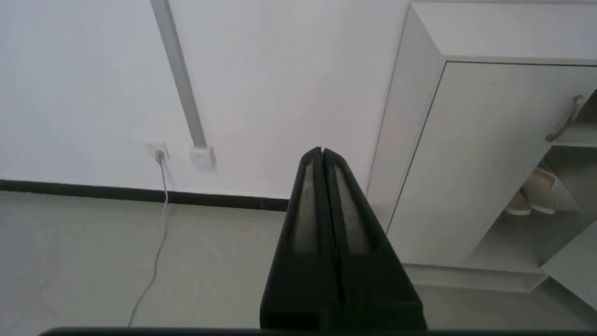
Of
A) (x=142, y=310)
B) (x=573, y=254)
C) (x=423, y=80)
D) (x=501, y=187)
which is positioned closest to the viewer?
(x=423, y=80)

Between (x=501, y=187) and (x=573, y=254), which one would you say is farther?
(x=573, y=254)

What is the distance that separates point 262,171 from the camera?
106.9 cm

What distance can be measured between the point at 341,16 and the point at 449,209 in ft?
1.687

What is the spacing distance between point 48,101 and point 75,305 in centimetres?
64.8

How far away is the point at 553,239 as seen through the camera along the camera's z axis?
2.831 feet

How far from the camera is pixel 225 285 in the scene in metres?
1.011

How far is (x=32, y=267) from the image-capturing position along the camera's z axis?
3.498 ft

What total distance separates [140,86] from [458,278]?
45.83 inches

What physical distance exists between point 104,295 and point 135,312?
131 millimetres

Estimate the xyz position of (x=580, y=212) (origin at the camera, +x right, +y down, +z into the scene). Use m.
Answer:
(0.732, 0.103, 0.784)

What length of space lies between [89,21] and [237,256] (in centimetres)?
80.5

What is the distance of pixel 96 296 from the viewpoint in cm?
99.4

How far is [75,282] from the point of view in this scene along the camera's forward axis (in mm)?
1026

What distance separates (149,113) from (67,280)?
0.645 m

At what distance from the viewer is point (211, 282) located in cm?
101.9

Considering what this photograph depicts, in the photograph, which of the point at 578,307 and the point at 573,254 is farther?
the point at 578,307

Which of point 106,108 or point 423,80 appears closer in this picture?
point 423,80

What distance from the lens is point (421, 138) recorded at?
1.870 ft

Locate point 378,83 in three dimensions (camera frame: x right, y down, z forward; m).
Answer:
(0.213, -0.233, 0.803)

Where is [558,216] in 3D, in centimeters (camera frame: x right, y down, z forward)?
(73.5, 12.3, 85.4)

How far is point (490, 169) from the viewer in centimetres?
62.0

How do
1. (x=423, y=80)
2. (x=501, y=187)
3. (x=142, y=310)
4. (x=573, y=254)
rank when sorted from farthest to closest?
(x=142, y=310) → (x=573, y=254) → (x=501, y=187) → (x=423, y=80)
